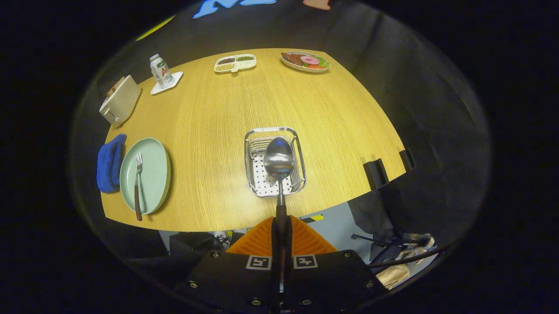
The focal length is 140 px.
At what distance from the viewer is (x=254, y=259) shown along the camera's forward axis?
6.2 cm

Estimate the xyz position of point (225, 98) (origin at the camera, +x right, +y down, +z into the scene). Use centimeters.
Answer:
(-16.0, -19.6, 32.9)

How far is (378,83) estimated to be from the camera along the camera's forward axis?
0.401m

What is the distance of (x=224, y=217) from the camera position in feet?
0.752

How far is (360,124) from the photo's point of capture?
0.340 meters

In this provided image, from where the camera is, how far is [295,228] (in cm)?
11.5

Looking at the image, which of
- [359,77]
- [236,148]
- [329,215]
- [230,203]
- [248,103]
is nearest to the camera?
[230,203]

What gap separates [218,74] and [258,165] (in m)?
0.425

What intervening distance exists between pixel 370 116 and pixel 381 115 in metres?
0.070

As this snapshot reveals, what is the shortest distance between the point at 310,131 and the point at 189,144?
0.284 meters

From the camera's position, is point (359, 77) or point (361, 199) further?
point (361, 199)

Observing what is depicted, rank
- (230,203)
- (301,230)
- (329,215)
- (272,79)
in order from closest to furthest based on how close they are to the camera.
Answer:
1. (301,230)
2. (230,203)
3. (272,79)
4. (329,215)

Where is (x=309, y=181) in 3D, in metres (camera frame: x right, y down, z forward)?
(0.051, 0.047, 0.269)

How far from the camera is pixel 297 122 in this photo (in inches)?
12.38

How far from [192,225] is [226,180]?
0.458 feet

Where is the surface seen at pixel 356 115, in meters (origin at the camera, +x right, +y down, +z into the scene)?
(0.211, -0.149, 0.350)

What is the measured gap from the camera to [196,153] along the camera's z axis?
0.869 feet

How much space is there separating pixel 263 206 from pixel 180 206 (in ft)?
0.597

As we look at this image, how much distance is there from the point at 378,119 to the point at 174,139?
0.597 metres

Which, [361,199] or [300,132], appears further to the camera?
[361,199]

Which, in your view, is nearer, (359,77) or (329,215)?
(359,77)

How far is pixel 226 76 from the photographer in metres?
0.368

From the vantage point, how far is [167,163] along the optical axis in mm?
216
